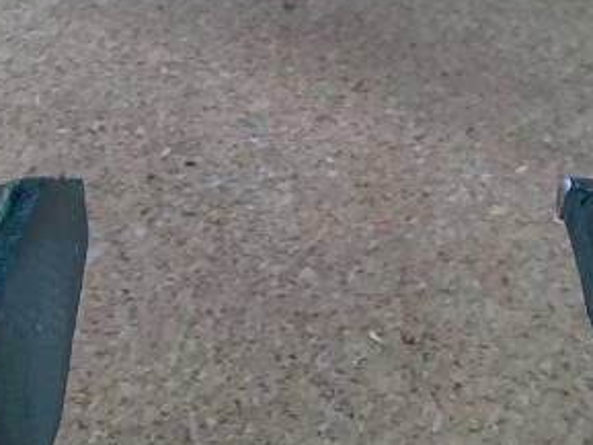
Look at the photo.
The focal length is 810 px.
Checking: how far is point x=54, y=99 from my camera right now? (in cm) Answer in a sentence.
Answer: The depth of point x=54, y=99 is 18.1 cm.
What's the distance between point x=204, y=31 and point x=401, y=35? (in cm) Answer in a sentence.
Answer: A string stretched from point x=204, y=31 to point x=401, y=35 would measure 5.0 cm.
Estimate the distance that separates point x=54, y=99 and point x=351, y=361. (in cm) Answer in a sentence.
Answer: Measured point to point, point x=54, y=99 and point x=351, y=361 are 9.0 cm apart.
